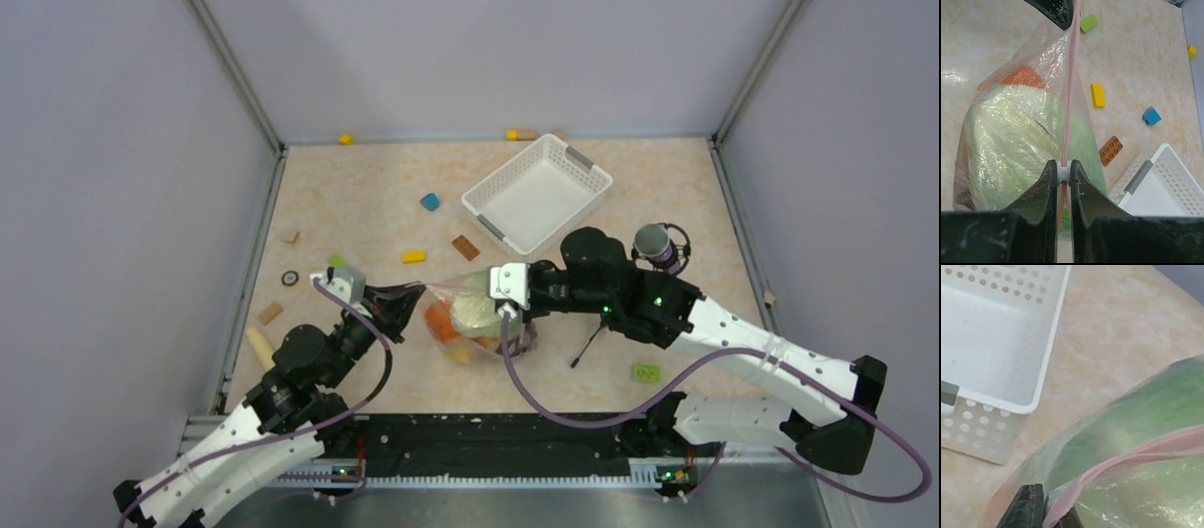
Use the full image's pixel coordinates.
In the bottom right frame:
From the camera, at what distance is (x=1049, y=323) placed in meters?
0.578

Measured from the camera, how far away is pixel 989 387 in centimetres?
57.6

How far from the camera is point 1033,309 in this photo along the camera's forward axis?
69.8cm

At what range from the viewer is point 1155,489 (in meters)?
0.180

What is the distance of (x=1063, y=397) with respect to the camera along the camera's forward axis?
0.609m

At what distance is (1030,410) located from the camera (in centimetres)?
44.6

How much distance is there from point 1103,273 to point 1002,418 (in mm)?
469

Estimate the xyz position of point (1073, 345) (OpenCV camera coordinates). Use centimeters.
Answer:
(0.0, -6.3, 69.3)

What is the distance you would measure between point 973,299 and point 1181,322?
0.312m

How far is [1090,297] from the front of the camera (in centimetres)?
79.4

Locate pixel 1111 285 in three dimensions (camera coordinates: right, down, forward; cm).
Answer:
(5.8, -16.5, 84.2)

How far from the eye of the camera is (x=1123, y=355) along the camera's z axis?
711mm
